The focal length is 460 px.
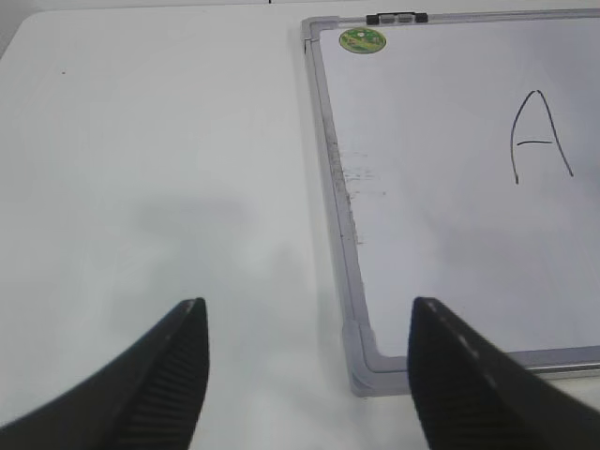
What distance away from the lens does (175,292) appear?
13.59 inches

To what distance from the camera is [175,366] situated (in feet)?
0.307

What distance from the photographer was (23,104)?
0.474 metres

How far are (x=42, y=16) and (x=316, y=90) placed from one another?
366mm

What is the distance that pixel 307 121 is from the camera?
0.463 metres

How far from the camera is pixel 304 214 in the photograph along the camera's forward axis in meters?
0.391

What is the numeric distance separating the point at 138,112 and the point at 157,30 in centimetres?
14.8

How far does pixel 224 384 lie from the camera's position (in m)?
0.304

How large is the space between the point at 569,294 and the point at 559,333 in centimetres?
3.5

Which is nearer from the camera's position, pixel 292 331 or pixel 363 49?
pixel 292 331

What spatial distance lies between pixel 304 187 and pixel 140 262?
0.150 meters

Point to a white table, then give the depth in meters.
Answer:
[142,141], 0.443 meters

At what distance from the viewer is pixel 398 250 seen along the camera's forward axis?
0.362 metres

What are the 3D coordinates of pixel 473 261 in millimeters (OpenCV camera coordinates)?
(134, 40, 357)

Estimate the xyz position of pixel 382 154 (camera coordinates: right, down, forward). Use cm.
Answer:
(7.7, -5.2, 42.8)

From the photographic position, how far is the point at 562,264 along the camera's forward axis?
355 millimetres

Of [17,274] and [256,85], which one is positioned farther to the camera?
[256,85]

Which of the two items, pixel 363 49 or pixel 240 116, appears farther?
pixel 363 49
